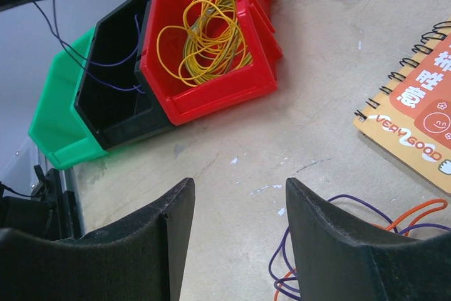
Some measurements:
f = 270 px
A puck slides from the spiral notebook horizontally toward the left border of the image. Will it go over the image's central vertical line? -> yes
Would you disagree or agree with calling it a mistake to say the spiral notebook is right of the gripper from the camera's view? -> disagree
